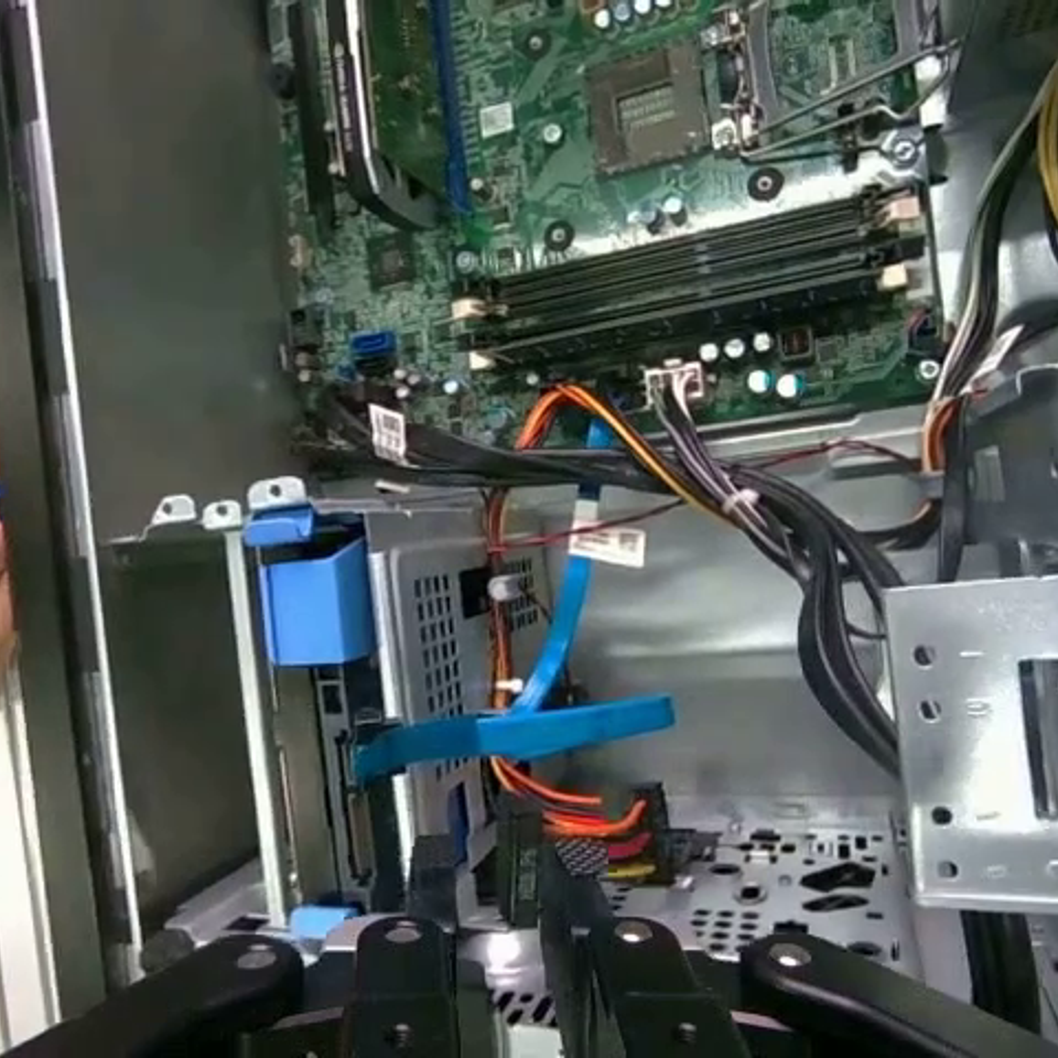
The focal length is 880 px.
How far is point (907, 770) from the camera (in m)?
0.164
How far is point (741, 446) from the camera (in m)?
0.315
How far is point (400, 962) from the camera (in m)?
0.104
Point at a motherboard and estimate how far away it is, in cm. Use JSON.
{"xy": [545, 192], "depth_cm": 33.6}
